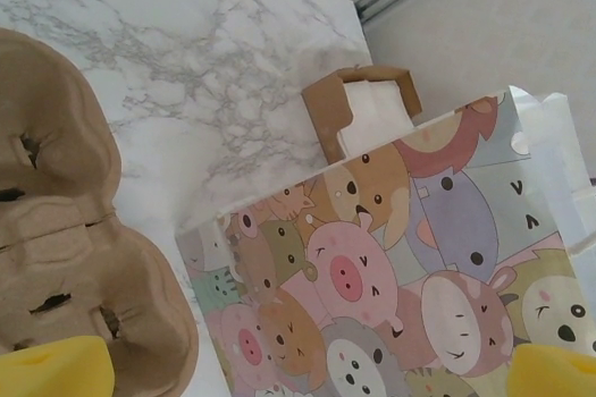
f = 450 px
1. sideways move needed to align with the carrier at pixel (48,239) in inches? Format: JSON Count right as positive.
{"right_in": -5.0}
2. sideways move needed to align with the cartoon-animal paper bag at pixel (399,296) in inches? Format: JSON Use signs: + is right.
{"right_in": 1.7}
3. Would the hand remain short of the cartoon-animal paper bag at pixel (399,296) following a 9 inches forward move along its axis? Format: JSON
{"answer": false}
